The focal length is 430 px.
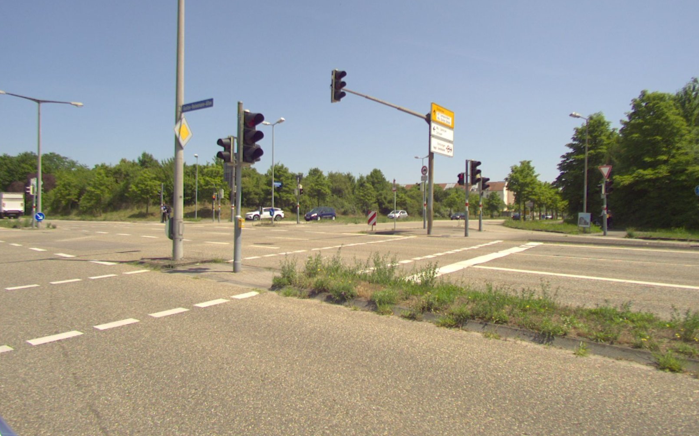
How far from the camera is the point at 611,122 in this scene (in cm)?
4098

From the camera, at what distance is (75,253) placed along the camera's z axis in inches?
544

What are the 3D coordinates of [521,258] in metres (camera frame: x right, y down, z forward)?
(4.74, 1.08, 12.28)

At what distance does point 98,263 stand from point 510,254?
38.3ft

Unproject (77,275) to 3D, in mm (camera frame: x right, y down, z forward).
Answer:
(-5967, 1234, 9268)

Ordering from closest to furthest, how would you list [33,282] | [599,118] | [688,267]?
[33,282], [688,267], [599,118]

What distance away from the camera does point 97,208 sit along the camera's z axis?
63.6 metres

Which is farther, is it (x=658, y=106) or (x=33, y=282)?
(x=658, y=106)

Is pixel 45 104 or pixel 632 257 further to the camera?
pixel 45 104

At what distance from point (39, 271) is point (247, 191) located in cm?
5521

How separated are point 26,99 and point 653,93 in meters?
43.7

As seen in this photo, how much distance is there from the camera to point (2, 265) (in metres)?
11.1

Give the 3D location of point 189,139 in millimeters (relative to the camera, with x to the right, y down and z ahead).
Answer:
(-4280, -2022, 11271)

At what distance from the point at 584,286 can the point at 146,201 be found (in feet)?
193

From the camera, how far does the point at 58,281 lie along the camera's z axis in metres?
8.38

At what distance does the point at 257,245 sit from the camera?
16775 mm

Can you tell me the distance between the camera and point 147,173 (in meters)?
66.4

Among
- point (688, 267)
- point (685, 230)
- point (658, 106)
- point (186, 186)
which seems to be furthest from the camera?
point (186, 186)

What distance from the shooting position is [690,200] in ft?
91.9

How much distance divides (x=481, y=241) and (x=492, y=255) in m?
5.33

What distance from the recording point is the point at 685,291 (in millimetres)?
7688

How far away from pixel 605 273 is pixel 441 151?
13.1 m

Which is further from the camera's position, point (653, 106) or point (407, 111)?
point (653, 106)
